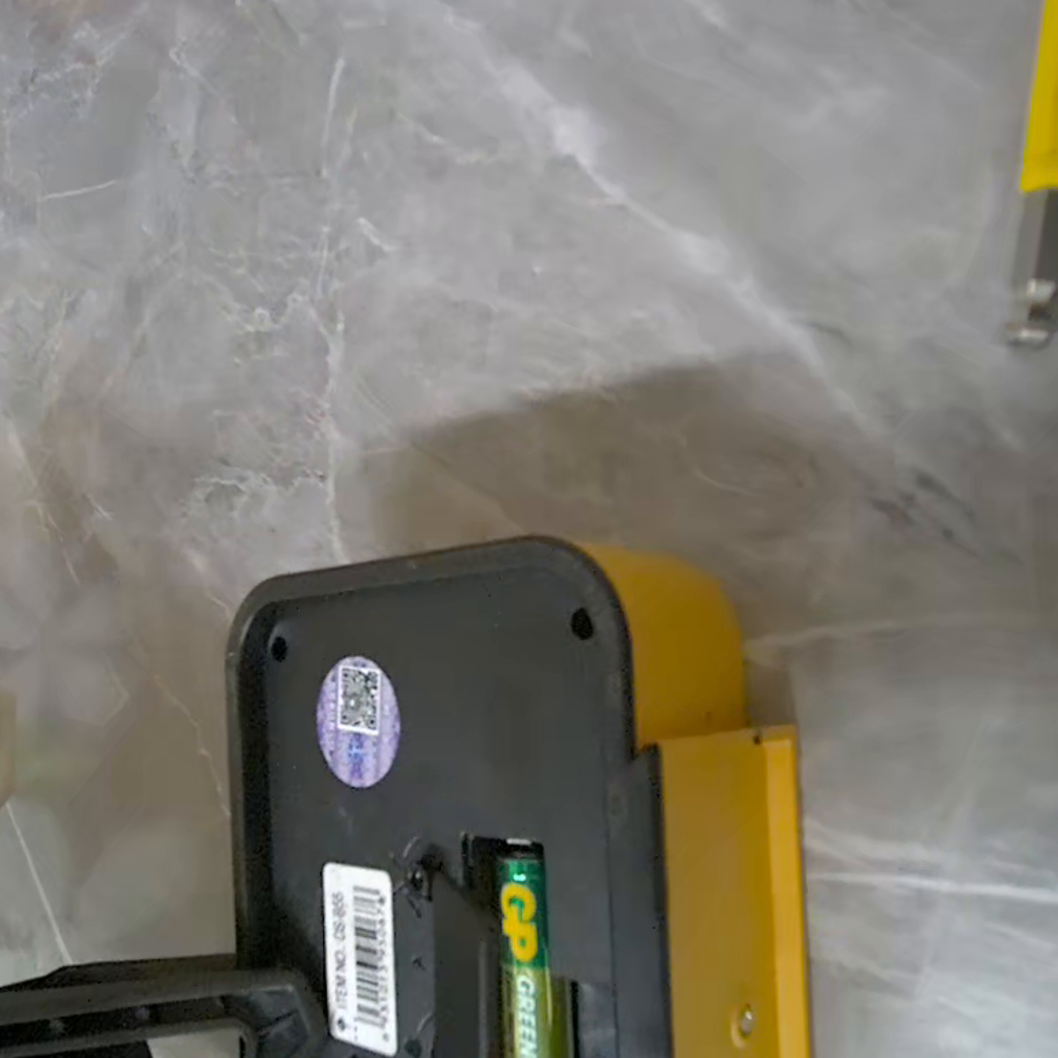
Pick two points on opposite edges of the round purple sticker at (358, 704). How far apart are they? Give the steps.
Physical size ~ 2.3 cm
Edges: (358, 656), (358, 786)
Apparent size = 786 - 656 = 130 px
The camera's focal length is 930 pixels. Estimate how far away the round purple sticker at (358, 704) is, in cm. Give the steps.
Depth = focal length * physical size / apparent size = 930 * 2.3 / 130 = 16.5 cm
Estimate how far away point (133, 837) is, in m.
0.30
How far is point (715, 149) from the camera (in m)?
0.17
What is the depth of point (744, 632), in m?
0.17
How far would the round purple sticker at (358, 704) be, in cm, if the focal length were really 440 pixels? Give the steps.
Depth = focal length * physical size / apparent size = 440 * 2.3 / 130 = 7.8 cm
